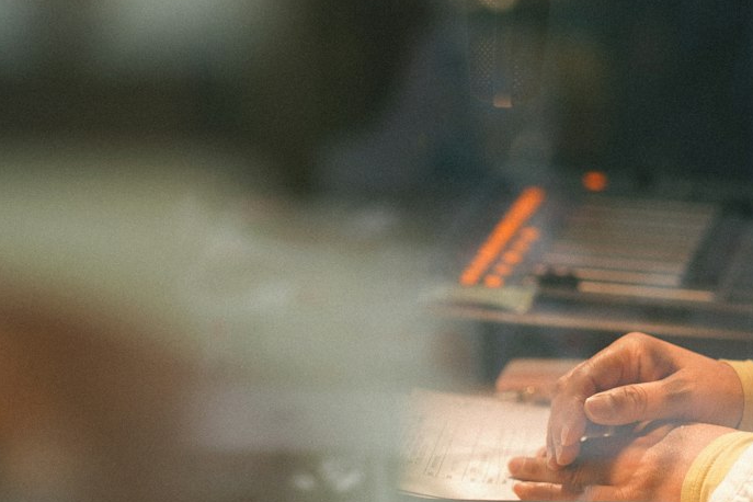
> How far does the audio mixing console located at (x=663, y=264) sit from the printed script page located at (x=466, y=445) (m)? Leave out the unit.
0.54
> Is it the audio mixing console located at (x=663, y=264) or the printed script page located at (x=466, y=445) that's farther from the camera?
audio mixing console
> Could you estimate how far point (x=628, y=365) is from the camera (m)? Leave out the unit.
1.86
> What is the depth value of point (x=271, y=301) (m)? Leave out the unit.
2.40
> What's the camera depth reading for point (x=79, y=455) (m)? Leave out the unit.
1.91
